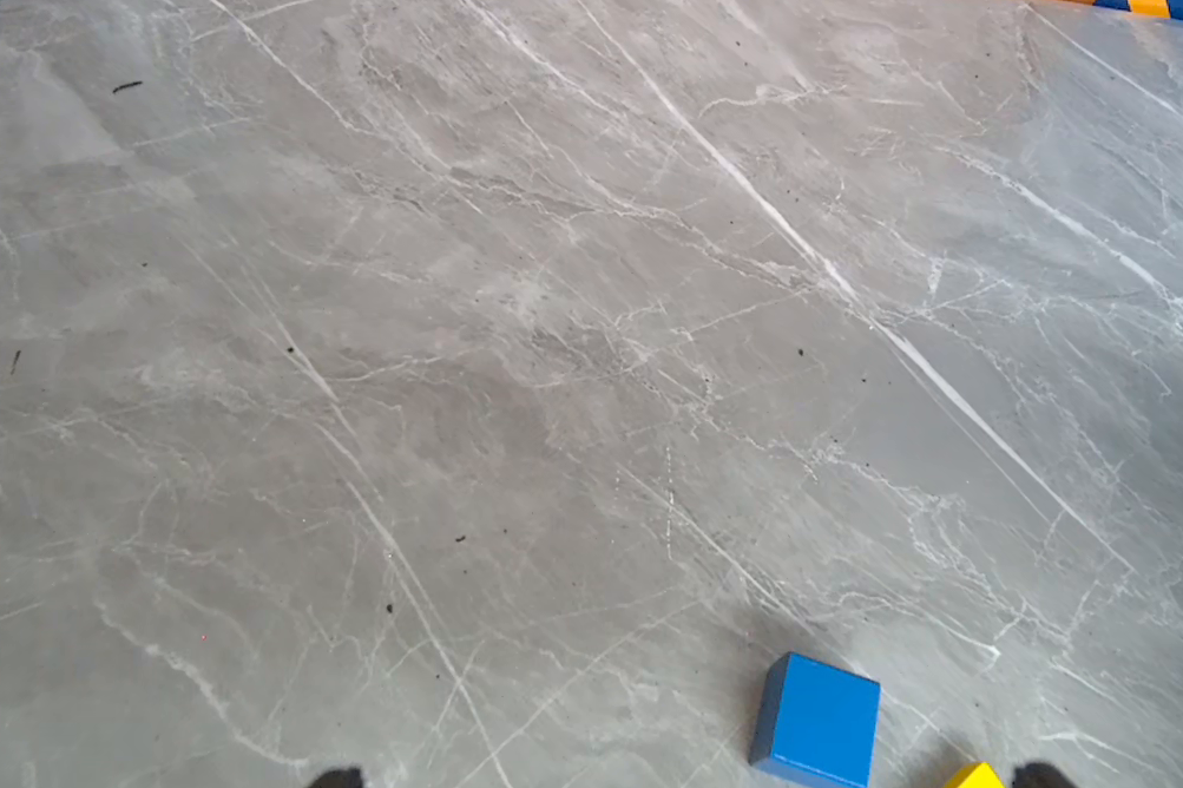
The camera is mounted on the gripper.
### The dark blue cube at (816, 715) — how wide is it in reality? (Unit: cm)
3.4 cm

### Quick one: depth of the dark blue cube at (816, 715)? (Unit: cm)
23.7 cm

